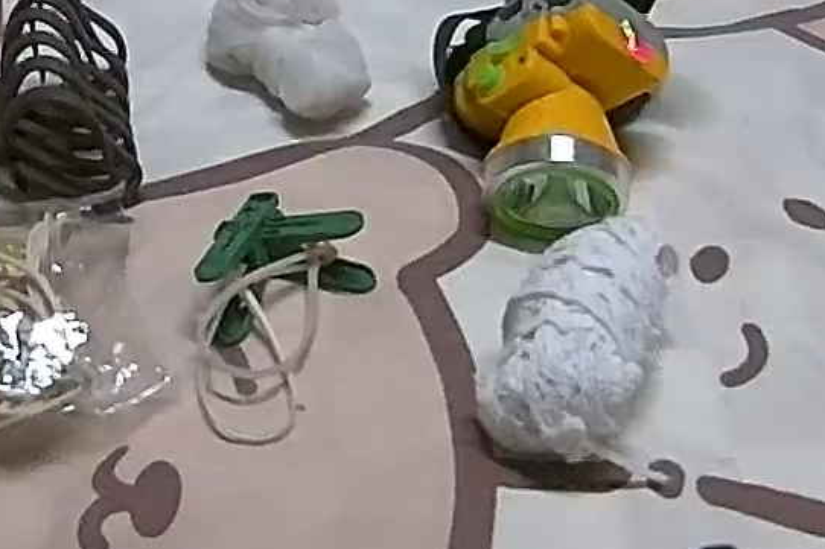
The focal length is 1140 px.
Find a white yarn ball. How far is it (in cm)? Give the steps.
Position in the image: (582, 329)
Edges: (504, 309), (652, 366)
Apparent size = √((652 − 504)² + (366 − 309)²) = 159 px
Real size ≈ 4.5 cm
Distance from the camera = focal length × real size / apparent size = 1140 × 4.5 / 159 = 32.3 cm
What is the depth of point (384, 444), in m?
0.326
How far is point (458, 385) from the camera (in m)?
0.340
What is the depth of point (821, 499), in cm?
30.7
